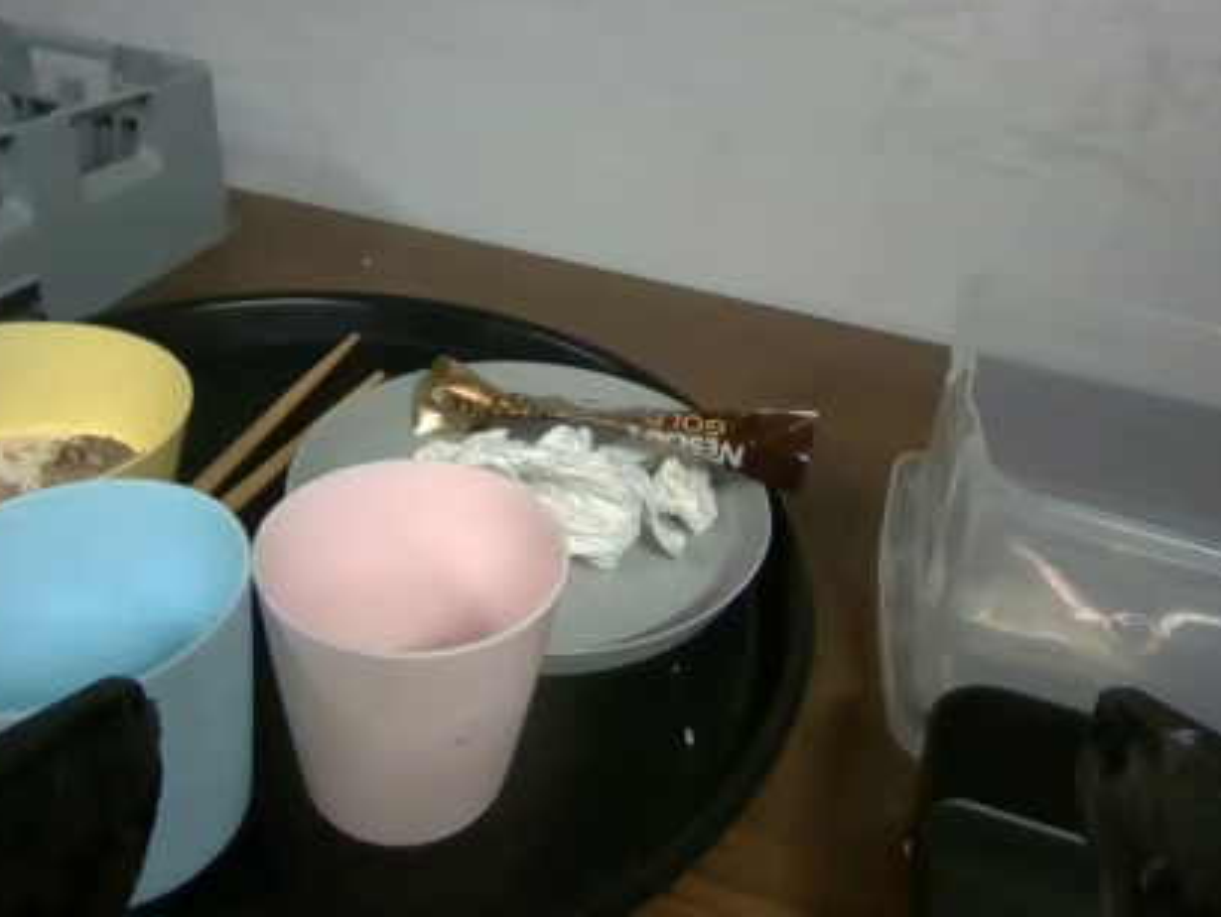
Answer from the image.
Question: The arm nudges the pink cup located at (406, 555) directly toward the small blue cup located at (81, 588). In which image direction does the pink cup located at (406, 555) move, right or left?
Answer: Left

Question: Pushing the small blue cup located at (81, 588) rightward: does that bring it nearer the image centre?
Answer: Yes

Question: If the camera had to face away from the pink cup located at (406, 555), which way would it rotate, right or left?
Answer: Right

